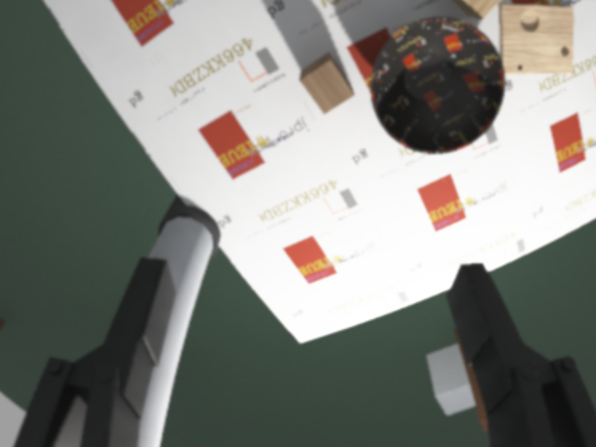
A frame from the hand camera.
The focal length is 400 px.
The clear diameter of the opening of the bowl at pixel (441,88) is 14.5 cm.
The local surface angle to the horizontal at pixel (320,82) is 0°.
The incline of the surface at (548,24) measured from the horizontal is 0°.
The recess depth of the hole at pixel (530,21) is 0.6 cm.
